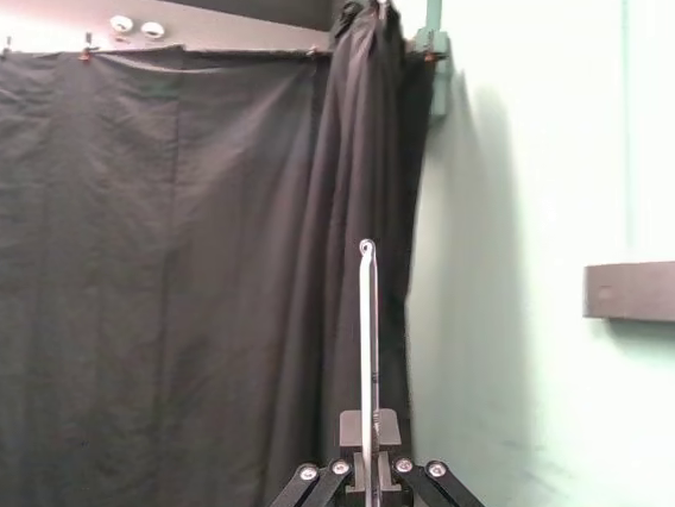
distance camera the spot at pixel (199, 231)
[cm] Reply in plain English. From the lens, the spot at pixel (199, 231) is about 127.5 centimetres away.
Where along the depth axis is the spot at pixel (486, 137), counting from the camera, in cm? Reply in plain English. The spot at pixel (486, 137) lies at roughly 113.6 centimetres from the camera.
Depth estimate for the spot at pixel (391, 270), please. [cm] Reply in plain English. From where the picture was taken, the spot at pixel (391, 270) is about 109.5 centimetres away.
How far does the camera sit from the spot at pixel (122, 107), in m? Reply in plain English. The spot at pixel (122, 107) appears at a camera distance of 1.345 metres.
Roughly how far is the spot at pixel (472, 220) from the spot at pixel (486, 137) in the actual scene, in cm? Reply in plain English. The vector from the spot at pixel (472, 220) to the spot at pixel (486, 137) has a length of 20.6 centimetres.
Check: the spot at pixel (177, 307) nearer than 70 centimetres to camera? nope
